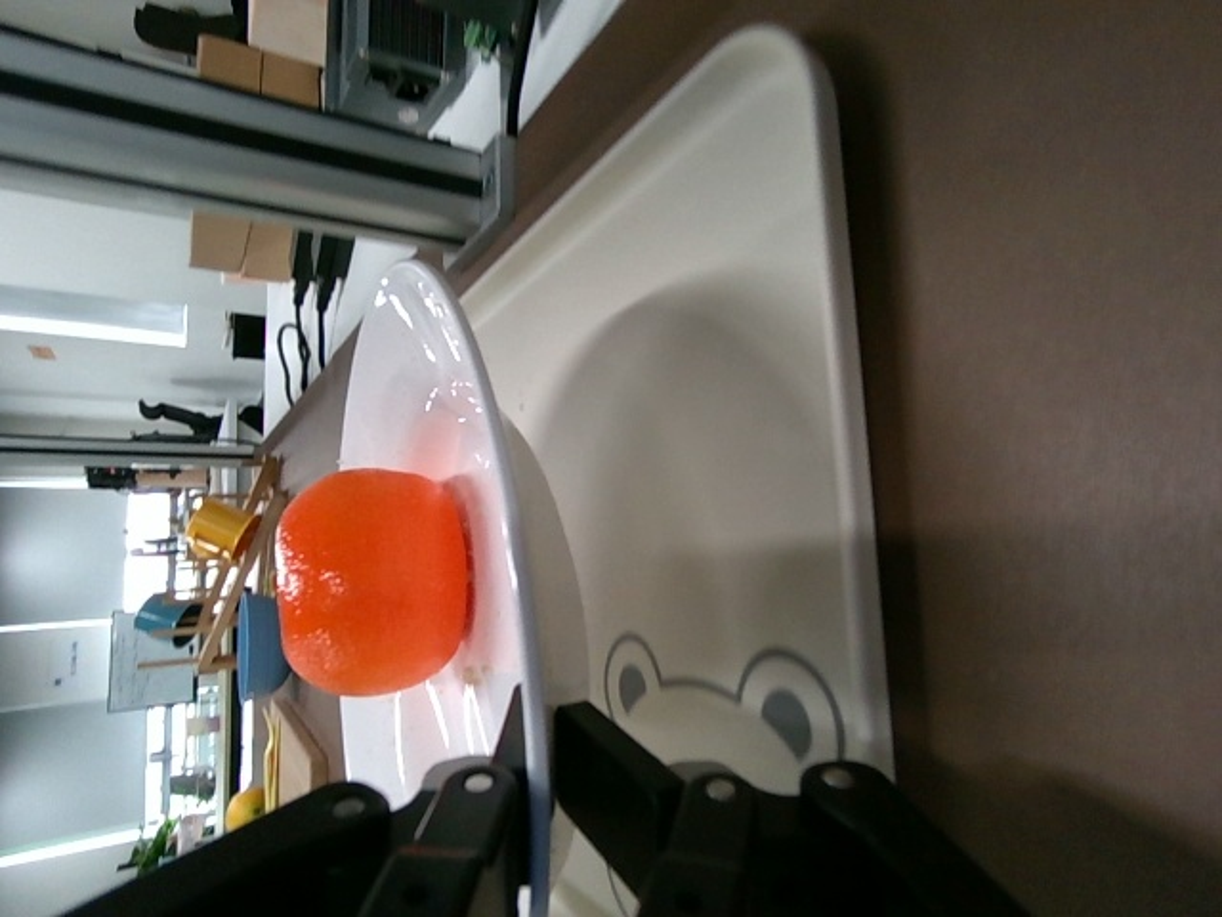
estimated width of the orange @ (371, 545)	5 centimetres.
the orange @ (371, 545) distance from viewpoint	21 centimetres.
